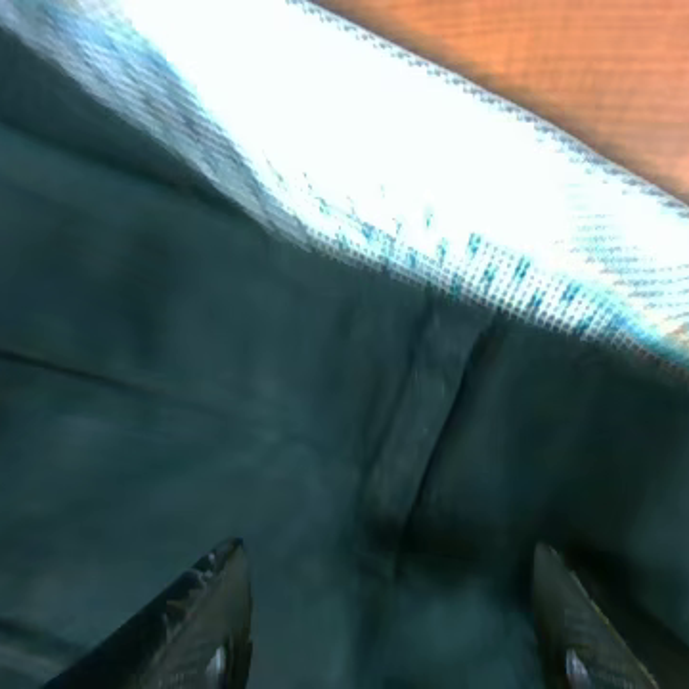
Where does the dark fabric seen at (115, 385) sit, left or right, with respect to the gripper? Left
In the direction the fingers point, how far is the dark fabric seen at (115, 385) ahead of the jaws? 68mm
